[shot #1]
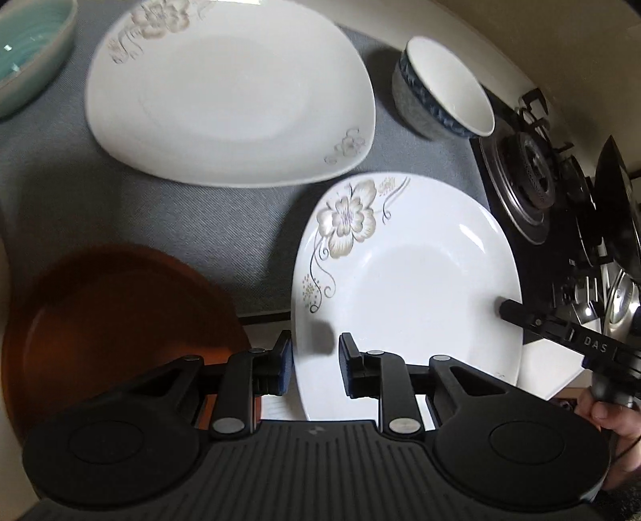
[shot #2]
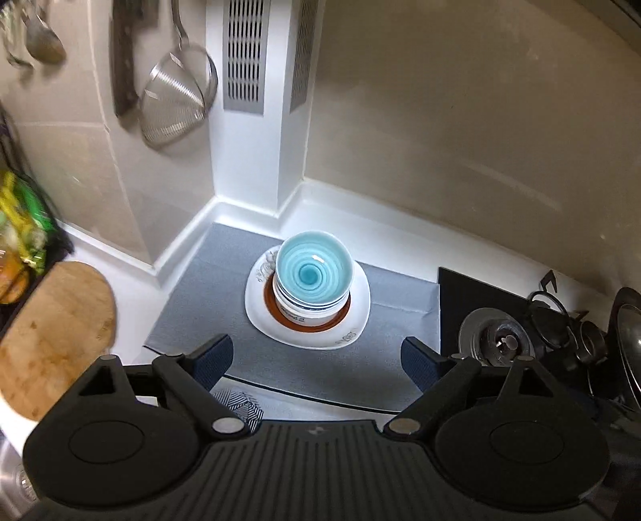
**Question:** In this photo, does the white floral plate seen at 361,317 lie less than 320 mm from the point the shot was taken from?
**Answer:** no

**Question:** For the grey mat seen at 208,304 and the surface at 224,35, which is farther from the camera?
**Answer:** Of the grey mat seen at 208,304 and the surface at 224,35, the more distant from the viewpoint is the grey mat seen at 208,304.

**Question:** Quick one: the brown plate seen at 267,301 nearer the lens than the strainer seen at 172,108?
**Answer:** no

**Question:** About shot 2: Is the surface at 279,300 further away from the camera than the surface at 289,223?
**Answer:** no

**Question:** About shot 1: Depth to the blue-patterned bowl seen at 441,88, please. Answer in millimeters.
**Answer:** The z-distance from the camera to the blue-patterned bowl seen at 441,88 is 235 mm.

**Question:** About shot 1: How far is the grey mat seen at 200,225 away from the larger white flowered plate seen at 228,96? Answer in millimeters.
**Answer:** In the real scene, the grey mat seen at 200,225 and the larger white flowered plate seen at 228,96 are separated by 90 mm, point to point.

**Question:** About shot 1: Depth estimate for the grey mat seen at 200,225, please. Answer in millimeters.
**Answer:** Relative to the camera, the grey mat seen at 200,225 sits at a depth of 145 mm.

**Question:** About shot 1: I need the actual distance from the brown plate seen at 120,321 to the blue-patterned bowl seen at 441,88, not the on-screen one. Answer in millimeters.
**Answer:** The brown plate seen at 120,321 and the blue-patterned bowl seen at 441,88 sit about 318 mm from each other.

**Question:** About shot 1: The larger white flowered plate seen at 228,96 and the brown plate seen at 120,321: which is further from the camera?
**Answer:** Given the larger white flowered plate seen at 228,96 and the brown plate seen at 120,321, the farther one from the lens is the larger white flowered plate.

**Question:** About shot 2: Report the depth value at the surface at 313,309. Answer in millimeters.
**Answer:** Relative to the camera, the surface at 313,309 sits at a depth of 451 mm.

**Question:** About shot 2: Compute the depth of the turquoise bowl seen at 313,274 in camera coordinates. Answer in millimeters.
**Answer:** The z-distance from the camera to the turquoise bowl seen at 313,274 is 484 mm.

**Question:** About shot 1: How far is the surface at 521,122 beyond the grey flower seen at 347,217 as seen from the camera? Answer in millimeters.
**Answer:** Compared with the grey flower seen at 347,217, the surface at 521,122 is farther from the lens by 239 mm.

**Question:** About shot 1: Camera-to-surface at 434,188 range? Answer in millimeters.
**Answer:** From where the picture was taken, the surface at 434,188 is about 184 mm away.

